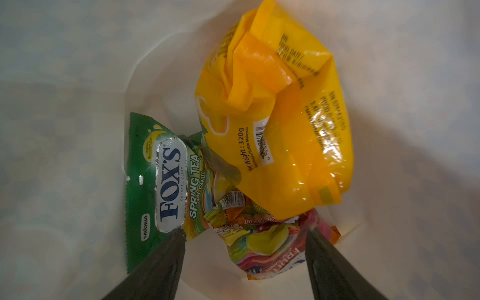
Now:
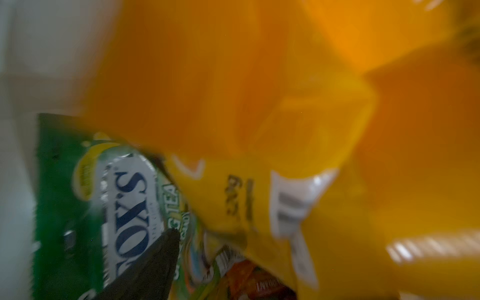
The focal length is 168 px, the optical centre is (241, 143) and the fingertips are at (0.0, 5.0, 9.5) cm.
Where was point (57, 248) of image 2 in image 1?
[135, 183]
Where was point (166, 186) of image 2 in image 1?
[192, 155]
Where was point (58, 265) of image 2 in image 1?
[136, 193]
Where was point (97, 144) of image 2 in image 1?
[155, 131]
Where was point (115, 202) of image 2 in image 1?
[162, 164]
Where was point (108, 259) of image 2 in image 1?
[156, 198]
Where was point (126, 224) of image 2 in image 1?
[167, 179]
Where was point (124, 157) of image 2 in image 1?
[169, 139]
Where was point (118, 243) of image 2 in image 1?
[162, 190]
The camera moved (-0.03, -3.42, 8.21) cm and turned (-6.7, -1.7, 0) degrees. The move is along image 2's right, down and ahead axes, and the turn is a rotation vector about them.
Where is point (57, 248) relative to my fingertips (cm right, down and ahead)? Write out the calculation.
Same point in image 1: (135, 183)
Lens distortion: small
With the camera's turn undone = (135, 183) rotated by (6.7, 1.7, 0) degrees = (144, 162)
Parallax in x = 144 - 57 = 87 px
Pixels from centre = 144 - 241 = -97 px
Depth = (focal length · move right - pixels from centre · move ahead) / parallax = (168 · (-0.03) - (-97) · 8.21) / 87 = (-5.04 - (-796.37)) / 87 = 791.33 / 87 = 9.1 cm
Right of the camera ≈ -10.0 cm
Down from the camera ≈ 5.4 cm
Offset = (right, down, depth) - fingertips = (-10.0, 5.4, 9.1) - (0.0, 5.0, 9.5) = (-10.0, 0.4, -0.4) cm
If I closed now, would that point be between the fingertips? no
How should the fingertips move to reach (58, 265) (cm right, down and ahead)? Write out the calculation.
Same point in image 1: (136, 193)
Lens distortion: small
With the camera's turn undone = (136, 193) rotated by (6.7, 1.7, 0) degrees = (145, 172)
Parallax in y = 172 - 265 = -93 px
Pixels from centre = 172 - 143 = 29 px
Depth = (focal length · move down - pixels from centre · move ahead) / parallax = (168 · (-3.42) - 29 · 8.21) / (-93) = (-574.56 - 238.09) / (-93) = -812.65 / (-93) = 8.7 cm
Right of the camera ≈ -9.6 cm
Down from the camera ≈ 6.0 cm
Offset = (right, down, depth) - fingertips = (-9.6, 6.0, 8.7) - (0.0, 5.0, 9.5) = (-9.6, 1.0, -0.8) cm
If I closed now, would that point be between the fingertips? no
